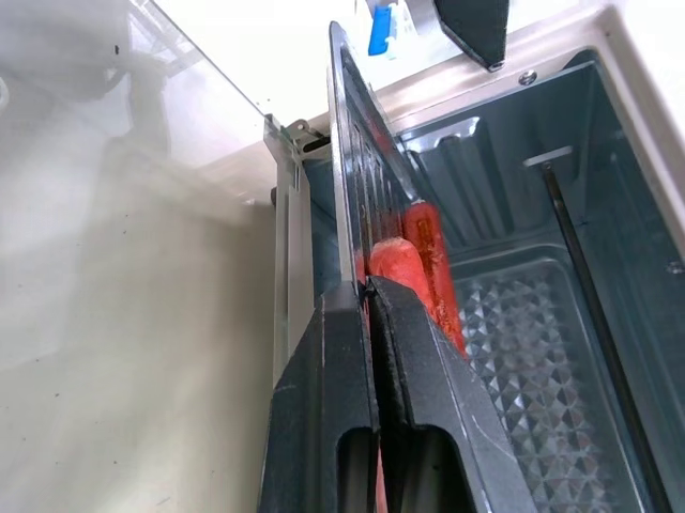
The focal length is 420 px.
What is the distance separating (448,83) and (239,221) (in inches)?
5.52

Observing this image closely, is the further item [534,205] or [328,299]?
[534,205]

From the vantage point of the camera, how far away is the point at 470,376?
0.07 metres

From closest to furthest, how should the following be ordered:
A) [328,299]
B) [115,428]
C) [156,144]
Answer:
[328,299] → [115,428] → [156,144]

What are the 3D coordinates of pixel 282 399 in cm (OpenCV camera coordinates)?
(-0.8, 2.2, 6.4)

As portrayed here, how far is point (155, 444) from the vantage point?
6.52 inches

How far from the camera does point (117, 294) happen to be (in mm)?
172

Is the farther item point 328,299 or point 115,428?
point 115,428

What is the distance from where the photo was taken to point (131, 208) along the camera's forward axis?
191 millimetres

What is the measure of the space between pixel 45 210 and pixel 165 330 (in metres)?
0.07

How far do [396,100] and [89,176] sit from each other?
0.14 m

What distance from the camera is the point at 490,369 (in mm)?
279

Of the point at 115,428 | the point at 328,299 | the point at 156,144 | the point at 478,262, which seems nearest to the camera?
the point at 328,299

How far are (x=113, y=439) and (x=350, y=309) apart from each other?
126 millimetres

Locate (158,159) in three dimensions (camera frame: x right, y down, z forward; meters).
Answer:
(-0.092, -0.049, 0.215)

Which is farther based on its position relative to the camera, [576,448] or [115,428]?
[576,448]

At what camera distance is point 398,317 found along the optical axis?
0.07 m

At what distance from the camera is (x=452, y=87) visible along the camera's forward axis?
0.656ft

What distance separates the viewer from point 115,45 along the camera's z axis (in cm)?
21.1

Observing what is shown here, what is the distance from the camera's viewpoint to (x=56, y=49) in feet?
0.59

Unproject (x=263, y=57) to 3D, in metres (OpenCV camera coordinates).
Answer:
(-0.061, -0.166, 0.348)

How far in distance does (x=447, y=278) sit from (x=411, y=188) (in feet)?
0.18

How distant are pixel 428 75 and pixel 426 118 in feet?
0.07
